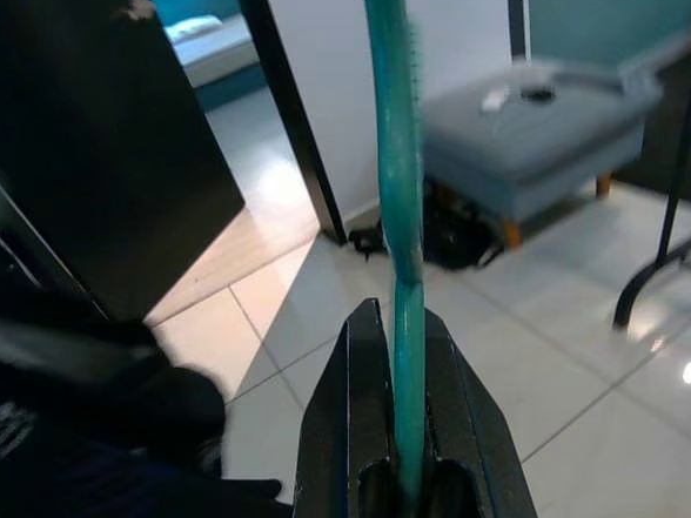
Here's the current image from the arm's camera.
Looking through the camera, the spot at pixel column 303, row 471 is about 6.6 cm away.
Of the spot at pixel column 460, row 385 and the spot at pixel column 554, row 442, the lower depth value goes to the spot at pixel column 460, row 385.
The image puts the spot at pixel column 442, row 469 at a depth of 6.6 cm.
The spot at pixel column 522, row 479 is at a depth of 6.4 cm.
